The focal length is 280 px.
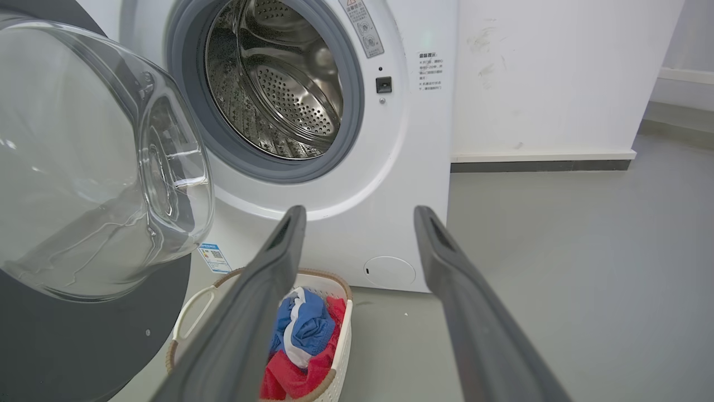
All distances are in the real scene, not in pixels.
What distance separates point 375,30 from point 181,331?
56.7 centimetres

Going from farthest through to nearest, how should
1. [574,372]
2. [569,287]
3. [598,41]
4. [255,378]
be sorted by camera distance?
[598,41]
[569,287]
[574,372]
[255,378]

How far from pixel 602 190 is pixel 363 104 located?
0.904 metres

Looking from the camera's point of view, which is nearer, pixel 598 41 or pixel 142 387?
pixel 142 387

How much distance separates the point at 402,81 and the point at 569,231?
2.255ft

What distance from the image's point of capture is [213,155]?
0.542 m

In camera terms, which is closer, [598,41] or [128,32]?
[128,32]

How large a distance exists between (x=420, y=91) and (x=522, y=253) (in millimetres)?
564

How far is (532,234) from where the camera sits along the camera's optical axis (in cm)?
76.1

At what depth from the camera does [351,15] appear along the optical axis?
355 mm

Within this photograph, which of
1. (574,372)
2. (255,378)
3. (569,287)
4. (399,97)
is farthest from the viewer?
(569,287)

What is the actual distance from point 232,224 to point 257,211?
0.083 m

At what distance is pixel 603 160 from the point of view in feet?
3.042

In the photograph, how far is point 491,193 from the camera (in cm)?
93.9

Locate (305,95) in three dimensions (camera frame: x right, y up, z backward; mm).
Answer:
(-144, 308, -812)

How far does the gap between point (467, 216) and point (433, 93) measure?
1.915 feet

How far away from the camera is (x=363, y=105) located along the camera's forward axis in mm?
425

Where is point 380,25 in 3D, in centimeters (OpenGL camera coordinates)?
(3.3, 22.4, -35.1)

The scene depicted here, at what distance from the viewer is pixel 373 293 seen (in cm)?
67.7

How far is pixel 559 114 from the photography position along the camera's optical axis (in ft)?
2.889

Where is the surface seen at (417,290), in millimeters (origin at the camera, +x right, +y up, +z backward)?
(144, -207, -628)

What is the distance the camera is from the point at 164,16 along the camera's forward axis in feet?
1.343

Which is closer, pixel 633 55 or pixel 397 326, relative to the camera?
pixel 397 326
